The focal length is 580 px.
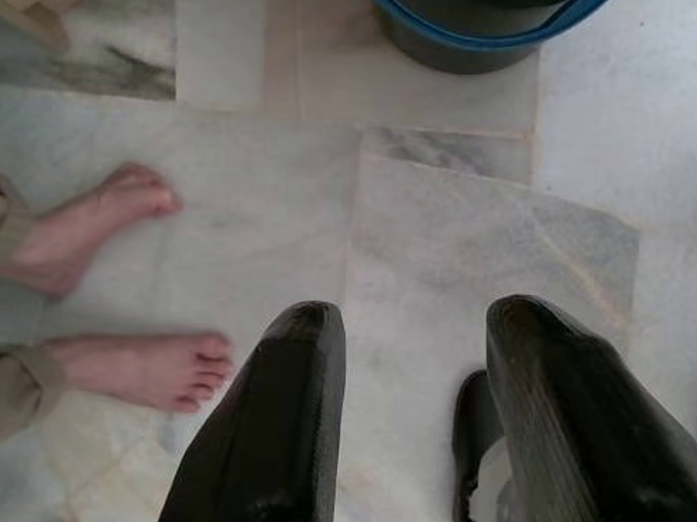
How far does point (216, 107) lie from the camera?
2.226 feet

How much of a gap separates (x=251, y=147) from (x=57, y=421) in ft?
1.32

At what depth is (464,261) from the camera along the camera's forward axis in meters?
0.63

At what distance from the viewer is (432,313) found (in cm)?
63.9

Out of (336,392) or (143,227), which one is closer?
(336,392)

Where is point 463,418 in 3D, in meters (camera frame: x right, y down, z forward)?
(0.126, 0.172, 0.620)

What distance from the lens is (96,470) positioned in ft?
2.28

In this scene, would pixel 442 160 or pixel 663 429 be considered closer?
pixel 663 429

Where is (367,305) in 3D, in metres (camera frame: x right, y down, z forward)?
(0.022, 0.050, 0.650)

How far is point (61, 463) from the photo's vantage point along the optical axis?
2.295 feet

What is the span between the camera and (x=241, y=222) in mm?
666

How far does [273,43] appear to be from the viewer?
0.67m

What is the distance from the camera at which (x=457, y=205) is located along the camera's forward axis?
63.3cm

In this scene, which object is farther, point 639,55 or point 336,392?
point 639,55

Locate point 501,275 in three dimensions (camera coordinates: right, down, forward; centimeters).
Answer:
(16.9, 1.6, 62.8)

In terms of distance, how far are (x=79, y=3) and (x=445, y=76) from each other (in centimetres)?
45.0

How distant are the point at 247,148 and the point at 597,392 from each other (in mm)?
635

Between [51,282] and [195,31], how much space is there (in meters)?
0.34

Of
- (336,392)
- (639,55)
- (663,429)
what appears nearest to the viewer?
(663,429)

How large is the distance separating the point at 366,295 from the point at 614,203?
0.29 meters

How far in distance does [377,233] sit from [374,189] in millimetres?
49

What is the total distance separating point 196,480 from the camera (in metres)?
0.06

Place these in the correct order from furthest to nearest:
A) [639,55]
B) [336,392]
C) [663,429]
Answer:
[639,55]
[336,392]
[663,429]
